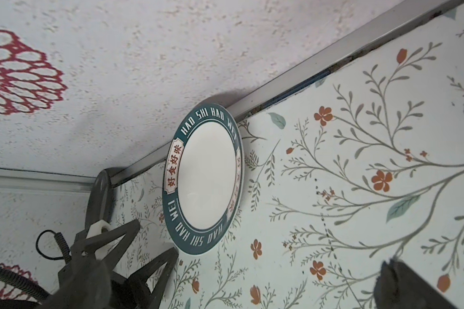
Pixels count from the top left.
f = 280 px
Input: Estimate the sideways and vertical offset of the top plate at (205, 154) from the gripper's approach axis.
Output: 5.7 centimeters left / 13.3 centimeters down
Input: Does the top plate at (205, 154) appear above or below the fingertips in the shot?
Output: above
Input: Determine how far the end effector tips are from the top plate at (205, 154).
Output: about 30.5 centimeters
